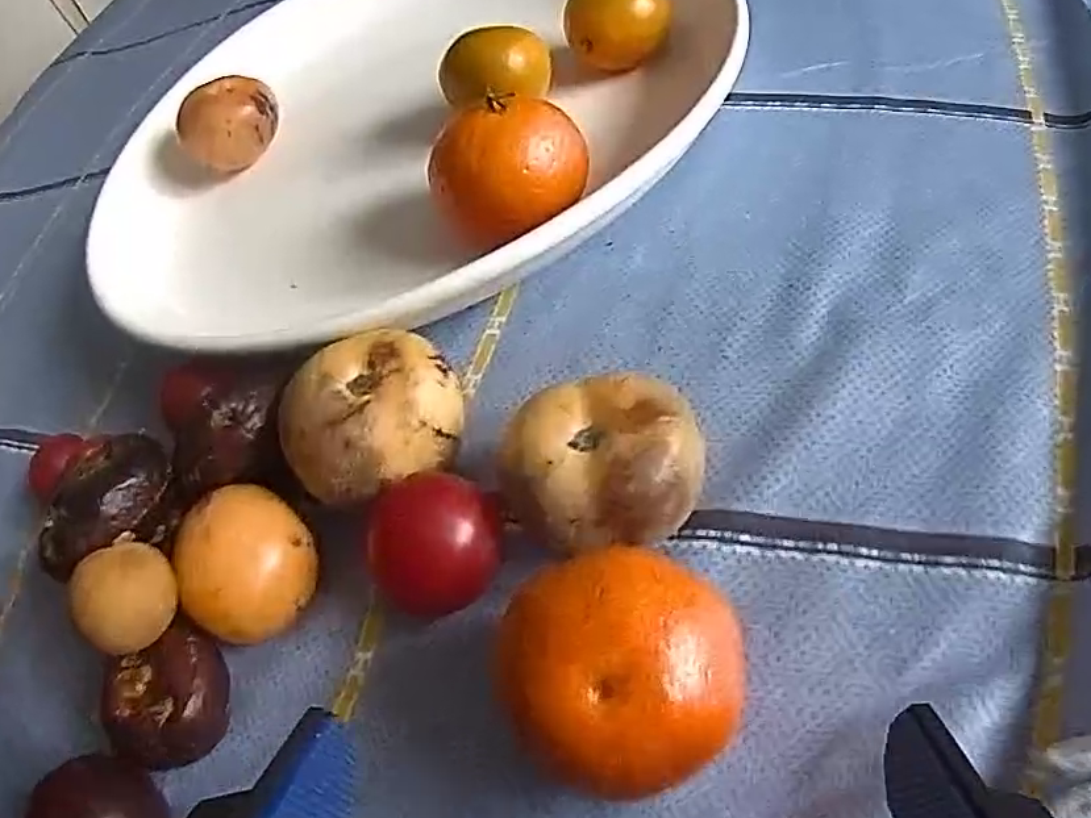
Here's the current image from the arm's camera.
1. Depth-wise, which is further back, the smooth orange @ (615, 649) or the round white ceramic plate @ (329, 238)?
the round white ceramic plate
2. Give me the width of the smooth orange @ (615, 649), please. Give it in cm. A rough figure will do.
about 4 cm
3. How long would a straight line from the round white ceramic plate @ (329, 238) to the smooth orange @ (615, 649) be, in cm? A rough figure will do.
about 19 cm
